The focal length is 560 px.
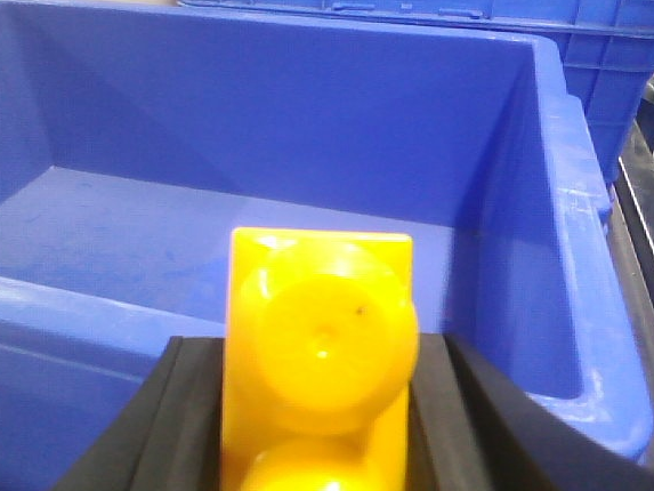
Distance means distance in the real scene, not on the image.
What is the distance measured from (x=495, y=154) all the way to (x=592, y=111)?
0.112 meters

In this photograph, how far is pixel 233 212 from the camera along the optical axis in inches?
20.39

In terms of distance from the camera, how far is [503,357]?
0.918ft

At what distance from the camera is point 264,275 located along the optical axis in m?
0.084

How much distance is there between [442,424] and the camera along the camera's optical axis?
0.092 m

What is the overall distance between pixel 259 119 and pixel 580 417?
39.6cm

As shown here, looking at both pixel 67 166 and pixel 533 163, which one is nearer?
pixel 533 163

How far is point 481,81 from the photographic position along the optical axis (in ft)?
1.404

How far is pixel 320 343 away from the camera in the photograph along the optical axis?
0.080 m

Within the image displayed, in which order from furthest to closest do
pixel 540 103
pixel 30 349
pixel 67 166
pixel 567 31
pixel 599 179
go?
pixel 67 166 → pixel 567 31 → pixel 540 103 → pixel 599 179 → pixel 30 349

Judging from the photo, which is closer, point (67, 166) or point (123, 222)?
point (123, 222)

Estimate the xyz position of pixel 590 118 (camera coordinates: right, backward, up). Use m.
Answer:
(0.227, -0.496, 0.110)

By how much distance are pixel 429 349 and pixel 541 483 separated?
43 millimetres

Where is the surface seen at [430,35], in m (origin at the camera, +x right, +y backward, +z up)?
(0.077, -0.419, 0.155)

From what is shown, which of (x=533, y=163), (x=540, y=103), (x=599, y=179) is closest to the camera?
(x=599, y=179)

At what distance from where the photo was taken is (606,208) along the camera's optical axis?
229mm

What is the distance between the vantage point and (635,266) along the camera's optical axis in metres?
0.474

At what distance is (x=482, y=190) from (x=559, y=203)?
0.814ft

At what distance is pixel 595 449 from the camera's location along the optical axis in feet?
0.252

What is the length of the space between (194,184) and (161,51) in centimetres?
12.7

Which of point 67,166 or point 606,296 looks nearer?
point 606,296

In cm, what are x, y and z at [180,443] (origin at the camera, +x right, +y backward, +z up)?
(-2.2, -8.5, -2.9)

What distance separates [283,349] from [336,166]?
427 mm
